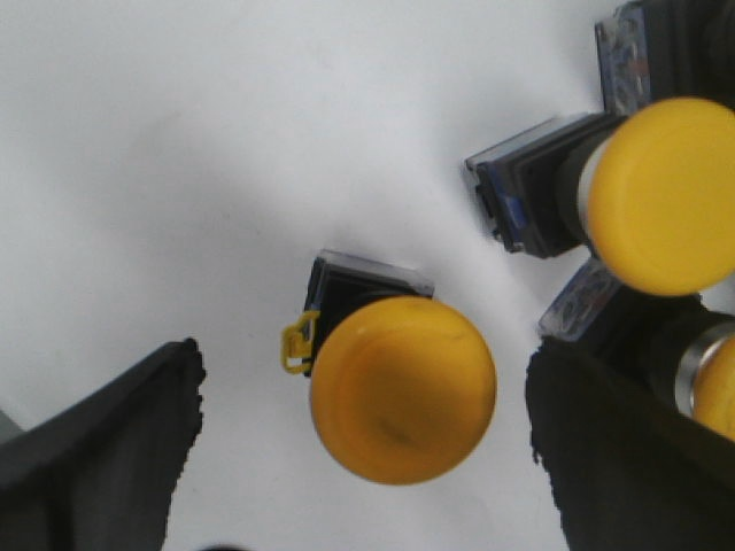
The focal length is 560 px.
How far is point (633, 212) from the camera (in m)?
0.109
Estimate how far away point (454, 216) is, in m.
0.183
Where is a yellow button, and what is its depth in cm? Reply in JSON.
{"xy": [404, 373], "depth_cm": 11.0}
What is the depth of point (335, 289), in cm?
14.8
